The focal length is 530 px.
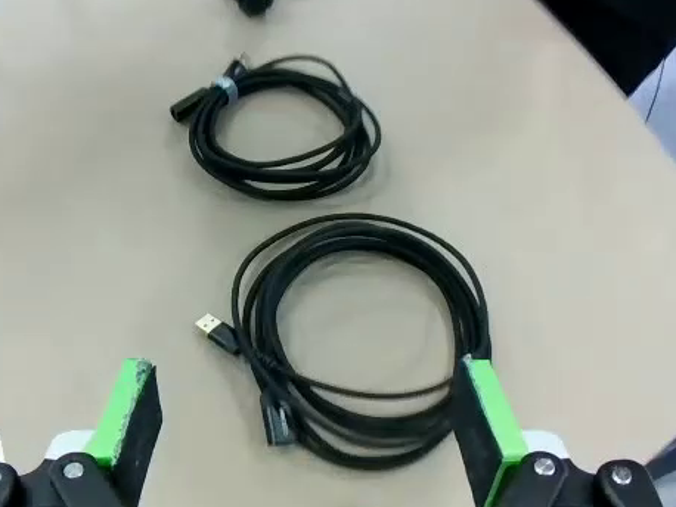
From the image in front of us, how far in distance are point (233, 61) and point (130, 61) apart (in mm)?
95

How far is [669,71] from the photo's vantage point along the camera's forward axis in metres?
2.04

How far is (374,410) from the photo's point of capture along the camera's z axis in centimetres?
30.6

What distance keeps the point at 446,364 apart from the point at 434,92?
9.31 inches

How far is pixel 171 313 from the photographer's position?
1.045ft

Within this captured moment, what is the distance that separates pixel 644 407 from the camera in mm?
328

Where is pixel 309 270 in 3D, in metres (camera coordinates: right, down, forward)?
(-0.019, 0.011, 0.346)

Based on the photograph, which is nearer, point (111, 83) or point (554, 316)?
point (554, 316)

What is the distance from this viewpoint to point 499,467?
100 millimetres

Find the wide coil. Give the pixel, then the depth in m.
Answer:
(257, 302), 0.319 m

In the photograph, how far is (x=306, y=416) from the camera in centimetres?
29.3

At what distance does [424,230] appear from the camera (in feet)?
1.17

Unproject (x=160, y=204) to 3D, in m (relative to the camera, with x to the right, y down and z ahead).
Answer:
(-0.123, -0.034, 0.355)

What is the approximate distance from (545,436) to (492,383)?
2.1 cm

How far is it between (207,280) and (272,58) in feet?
0.71

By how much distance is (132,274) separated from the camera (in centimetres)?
32.7

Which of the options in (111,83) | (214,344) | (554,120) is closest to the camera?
(214,344)

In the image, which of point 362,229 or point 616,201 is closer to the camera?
point 362,229
